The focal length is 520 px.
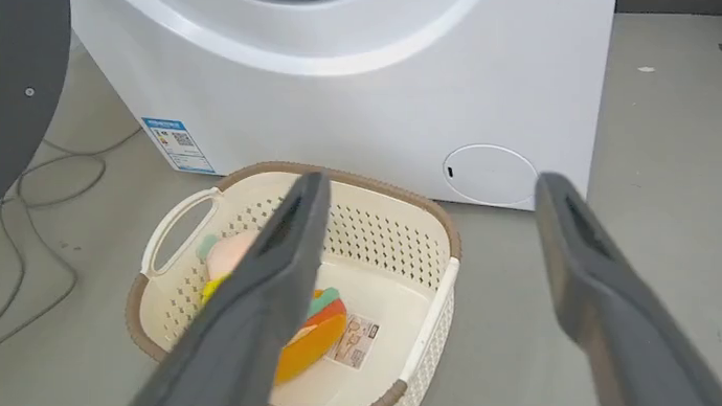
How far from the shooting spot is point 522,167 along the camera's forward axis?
0.572 meters

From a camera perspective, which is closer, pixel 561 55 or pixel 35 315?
pixel 561 55

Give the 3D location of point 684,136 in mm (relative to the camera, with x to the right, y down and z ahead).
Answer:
(465, -94, 683)

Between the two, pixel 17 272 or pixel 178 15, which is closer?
pixel 178 15

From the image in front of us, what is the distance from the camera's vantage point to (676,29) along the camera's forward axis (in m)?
0.825

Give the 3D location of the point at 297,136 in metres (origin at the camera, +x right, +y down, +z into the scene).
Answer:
(-0.080, -0.086, 0.658)

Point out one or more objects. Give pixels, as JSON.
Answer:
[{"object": "basket", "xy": [440, 289]}]

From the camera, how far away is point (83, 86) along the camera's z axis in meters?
1.140

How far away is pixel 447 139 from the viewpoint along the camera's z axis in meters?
0.574

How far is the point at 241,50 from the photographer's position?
23.09 inches

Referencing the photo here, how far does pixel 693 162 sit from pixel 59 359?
86.9cm

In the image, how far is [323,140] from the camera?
0.647m

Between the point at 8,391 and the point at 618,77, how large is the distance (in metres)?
0.958

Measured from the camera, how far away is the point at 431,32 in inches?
18.73

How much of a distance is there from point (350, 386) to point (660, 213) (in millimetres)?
435

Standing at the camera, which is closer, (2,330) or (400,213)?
(400,213)

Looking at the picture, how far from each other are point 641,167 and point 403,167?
0.335 meters

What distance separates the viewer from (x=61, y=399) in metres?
0.664
